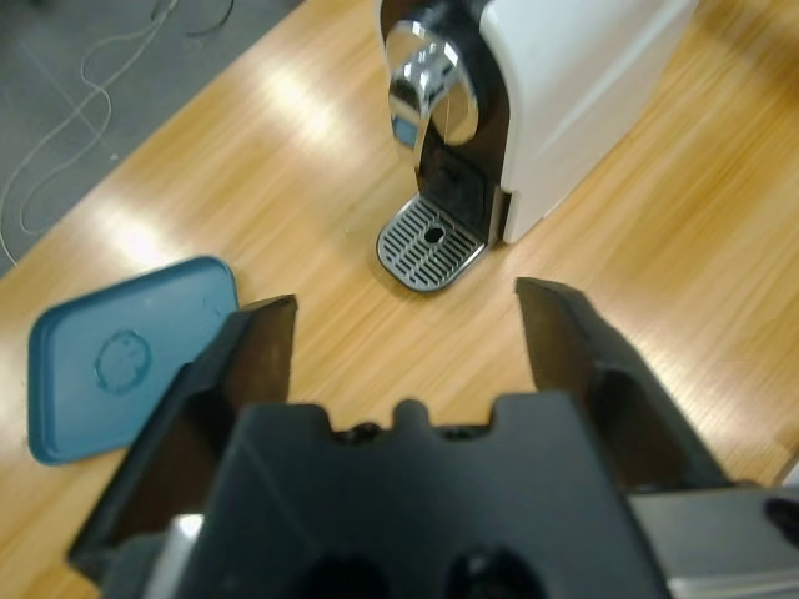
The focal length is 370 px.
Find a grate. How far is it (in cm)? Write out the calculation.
Pixel: (426, 250)
Edges: (397, 277), (450, 220)
Apparent size = √((450 - 397)² + (277 - 220)²) = 78 px
Real size ≈ 7.0 cm
Depth = focal length · real size / apparent size = 370 · 7.0 / 78 = 33.2 cm
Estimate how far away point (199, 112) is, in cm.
44.5
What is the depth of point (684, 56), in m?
0.37
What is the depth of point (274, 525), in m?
0.04
